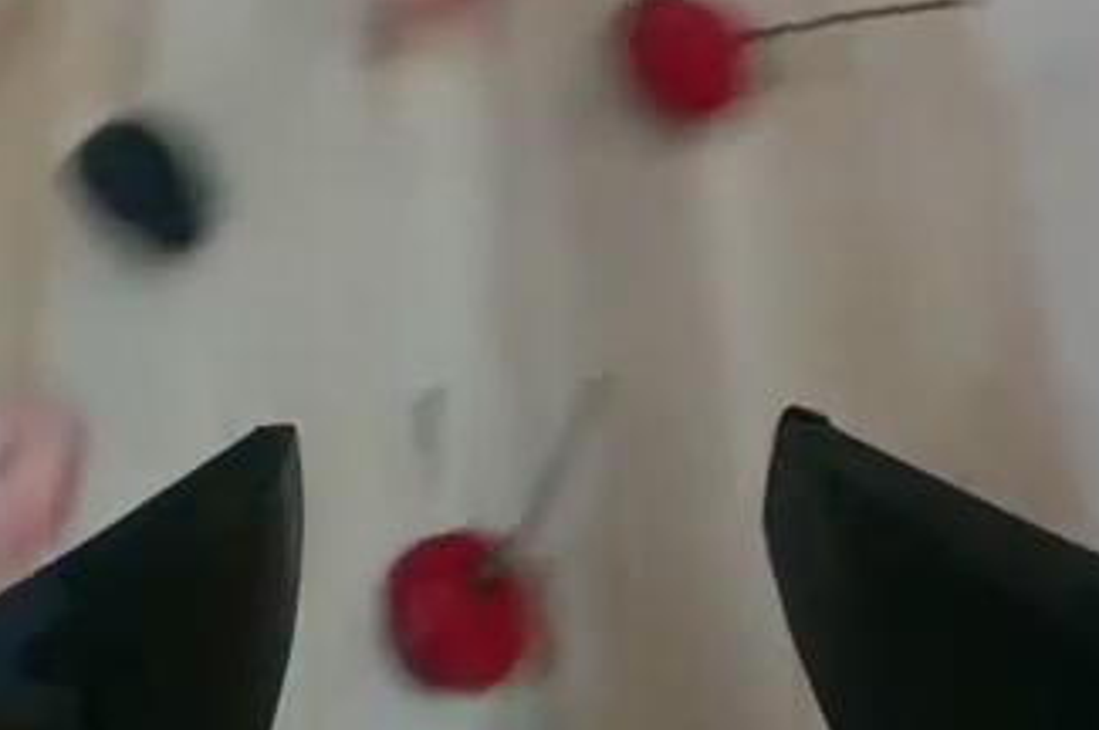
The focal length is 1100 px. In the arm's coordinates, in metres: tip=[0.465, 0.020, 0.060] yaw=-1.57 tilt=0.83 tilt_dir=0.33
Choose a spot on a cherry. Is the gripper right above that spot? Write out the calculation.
Cherry: pixel (458, 606)
Going straight down, the gripper lands at: (643, 573)
Gap right in the picture ≈ -0.025 m
Gap up in the picture ≈ -0.006 m
Picture right, in the arm's axes = (cos(yaw), sin(yaw)) = (cos(-1.57), sin(-1.57)) = (0.001, -1.000)
Picture up, in the arm's axes = (-sin(yaw), cos(yaw)) = (1.000, 0.001)
Move = gap right · picture right + gap up · picture up = -0.025 · (0.001, -1.000) + (-0.006) · (1.000, 0.001) = (-0.006, 0.025) m
Goal = tip + move = (0.465, 0.020) + (-0.006, 0.025) = (0.459, 0.045) m
Distance to move = √((-0.006)² + 0.025²) = 0.026 m
Lined up (within 0.02 m)? 0.026 ≥ 0.02, so no
